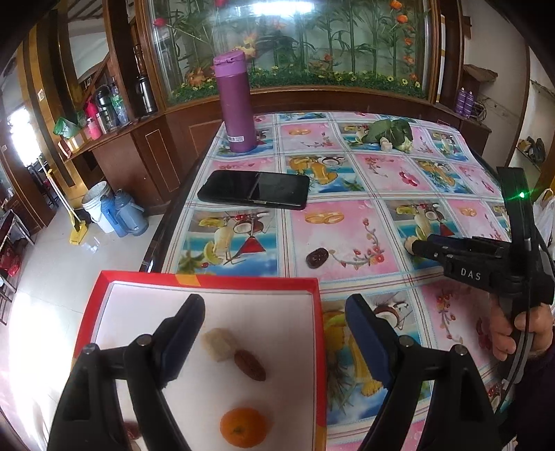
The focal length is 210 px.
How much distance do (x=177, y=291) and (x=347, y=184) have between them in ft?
0.97

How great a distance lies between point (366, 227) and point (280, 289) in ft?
0.50

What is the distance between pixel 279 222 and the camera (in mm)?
287

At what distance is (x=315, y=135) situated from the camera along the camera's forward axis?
0.46 metres

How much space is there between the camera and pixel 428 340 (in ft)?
0.53

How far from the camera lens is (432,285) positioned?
20.1 cm

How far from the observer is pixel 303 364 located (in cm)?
15.8

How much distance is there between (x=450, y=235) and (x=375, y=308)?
0.611 ft

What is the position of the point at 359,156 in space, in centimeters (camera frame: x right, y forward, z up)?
(17.5, 38.9, 16.8)

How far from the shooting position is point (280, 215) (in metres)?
0.29

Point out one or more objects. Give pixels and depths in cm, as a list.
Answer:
- red-rimmed white tray (314, 333): 17.5 cm
- purple flask (235, 104): 35.3 cm
- red date (250, 365): 15.0 cm
- black phone (254, 189): 31.7 cm
- pale fruit chunk (219, 344): 15.4 cm

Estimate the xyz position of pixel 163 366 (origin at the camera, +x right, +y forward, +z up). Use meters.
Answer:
(-0.042, 0.062, -0.048)

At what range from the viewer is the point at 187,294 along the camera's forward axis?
209mm

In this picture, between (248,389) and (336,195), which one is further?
(336,195)

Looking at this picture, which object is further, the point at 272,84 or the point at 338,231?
the point at 272,84

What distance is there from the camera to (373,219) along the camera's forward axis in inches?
10.87

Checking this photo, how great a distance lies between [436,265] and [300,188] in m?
0.23

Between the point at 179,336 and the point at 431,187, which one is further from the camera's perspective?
the point at 431,187
